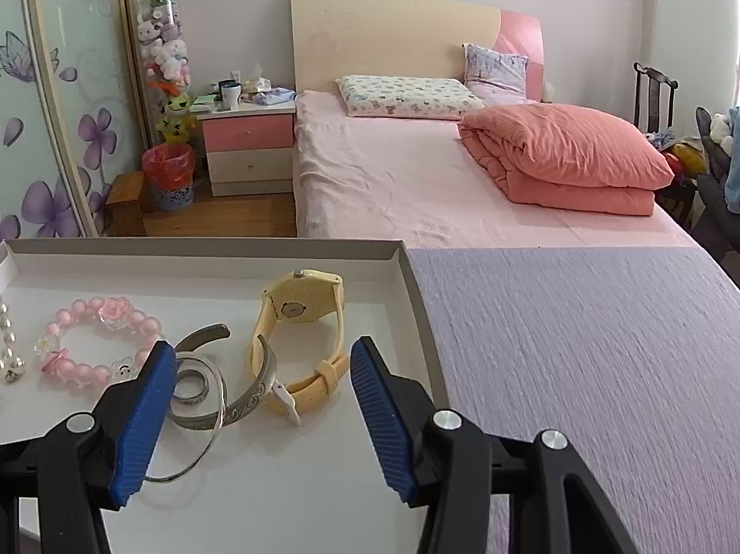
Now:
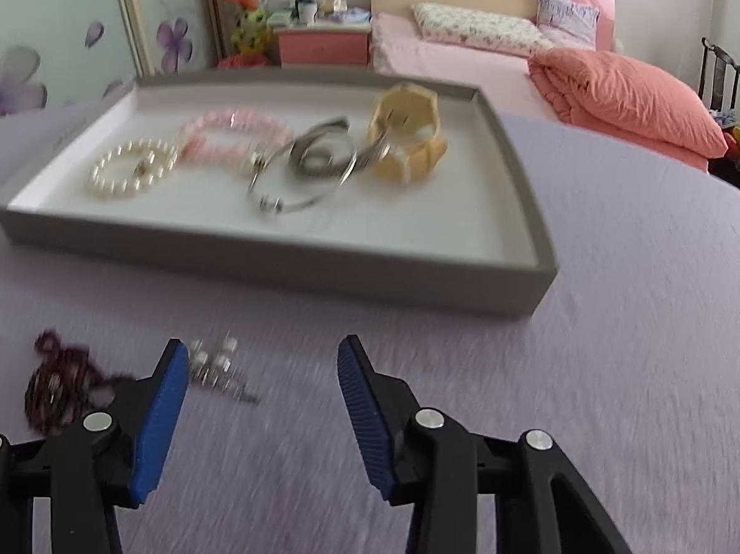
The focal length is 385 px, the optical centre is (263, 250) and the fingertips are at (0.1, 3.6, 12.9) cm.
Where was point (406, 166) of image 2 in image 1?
[294, 411]
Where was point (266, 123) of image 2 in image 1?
[137, 321]
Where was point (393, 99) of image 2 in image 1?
[286, 288]
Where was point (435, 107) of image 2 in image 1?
[340, 294]
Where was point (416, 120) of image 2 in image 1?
[316, 309]
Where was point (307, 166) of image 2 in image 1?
[173, 414]
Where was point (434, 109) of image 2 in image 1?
[339, 297]
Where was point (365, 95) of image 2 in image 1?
[257, 268]
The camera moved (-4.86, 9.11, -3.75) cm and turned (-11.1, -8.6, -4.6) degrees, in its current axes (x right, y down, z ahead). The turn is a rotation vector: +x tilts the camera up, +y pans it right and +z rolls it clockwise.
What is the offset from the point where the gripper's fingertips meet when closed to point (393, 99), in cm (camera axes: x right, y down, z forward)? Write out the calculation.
In image 1: (286, 288)
Lens distortion: too large to triangulate
Estimated depth ≈ 24.9 cm
Right of the camera ≈ 9.3 cm
Down from the camera ≈ -10.8 cm
Offset = (right, down, depth) − fingertips = (9.3, -10.8, 24.9) − (0.1, 3.6, 12.9) = (9.2, -14.4, 12.0) cm
Between the fingers? no
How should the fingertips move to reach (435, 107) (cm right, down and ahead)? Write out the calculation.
In image 1: (340, 294)
Lens distortion: too large to triangulate
Estimated depth ≈ 23.6 cm
Right of the camera ≈ 12.0 cm
Down from the camera ≈ -9.9 cm
Offset = (right, down, depth) − fingertips = (12.0, -9.9, 23.6) − (0.1, 3.6, 12.9) = (11.9, -13.5, 10.7) cm
Between the fingers? no
